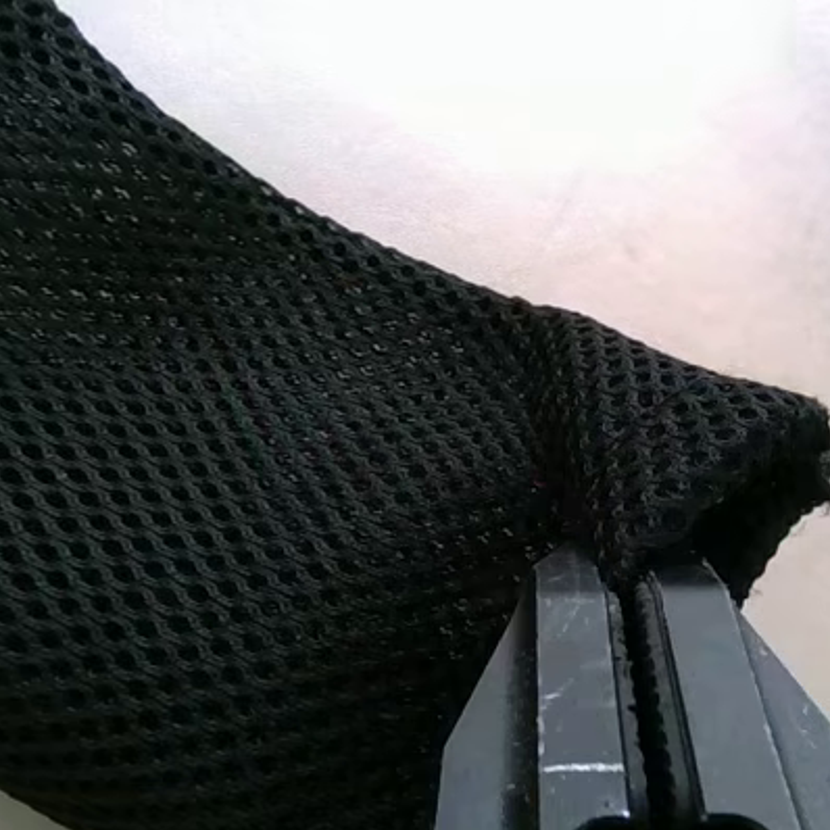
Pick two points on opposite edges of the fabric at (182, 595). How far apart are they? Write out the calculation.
Actual span ≈ 8.1 cm
Edges: (64, 823), (368, 240)
Apparent span = √((368 - 64)² + (823 - 240)²) = 657 px
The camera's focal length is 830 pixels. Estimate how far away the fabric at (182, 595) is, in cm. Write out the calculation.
Distance from the camera = focal length · actual span / apparent span = 830 · 8.1 / 657 = 10.2 cm
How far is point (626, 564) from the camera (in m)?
0.079
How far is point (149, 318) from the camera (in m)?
0.106
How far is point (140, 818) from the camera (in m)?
0.084
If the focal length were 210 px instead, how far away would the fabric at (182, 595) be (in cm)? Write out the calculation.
Distance from the camera = focal length · actual span / apparent span = 210 · 8.1 / 657 = 2.6 cm
